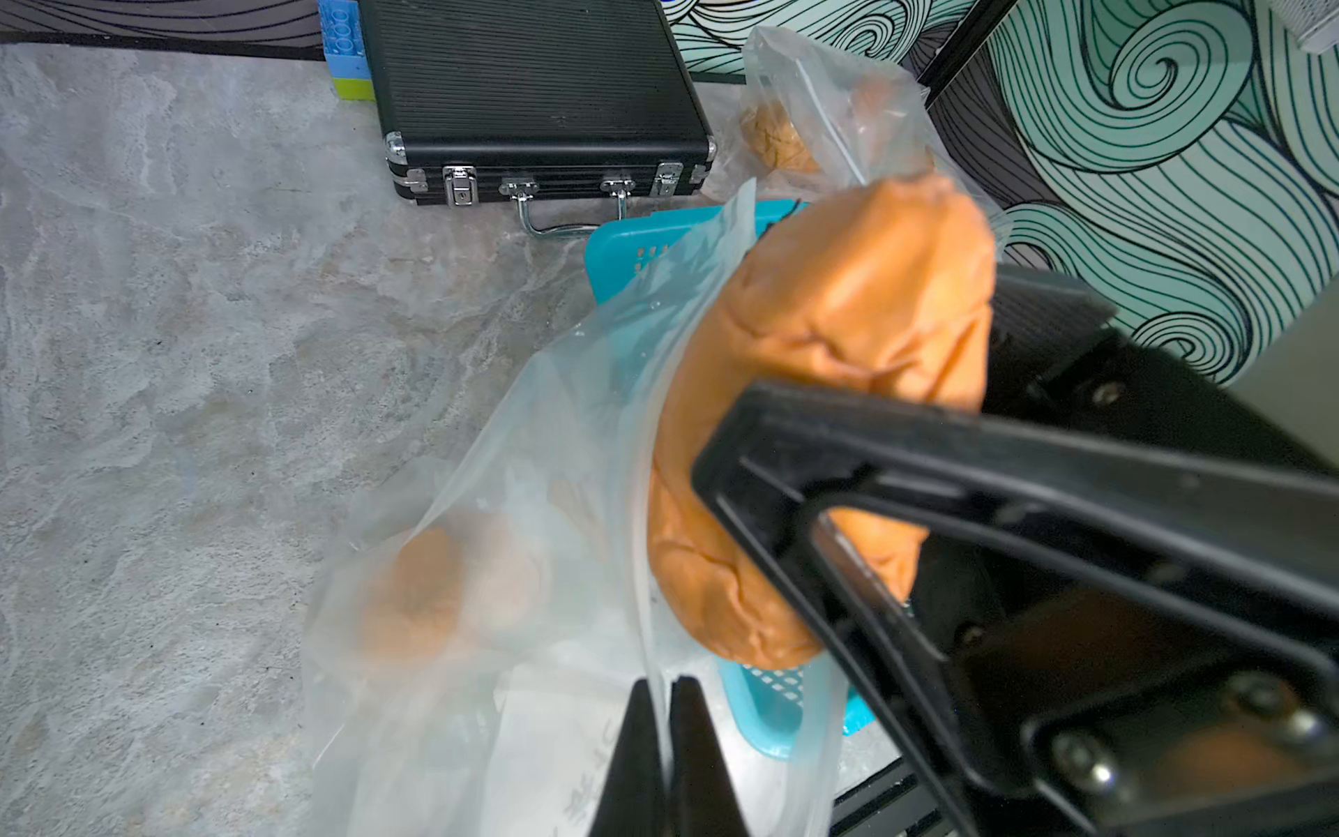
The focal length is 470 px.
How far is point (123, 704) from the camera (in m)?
0.275
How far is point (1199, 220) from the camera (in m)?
0.512
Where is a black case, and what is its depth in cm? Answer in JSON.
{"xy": [541, 91], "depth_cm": 42.0}
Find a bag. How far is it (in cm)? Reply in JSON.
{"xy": [453, 745], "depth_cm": 31.8}
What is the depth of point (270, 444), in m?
0.336
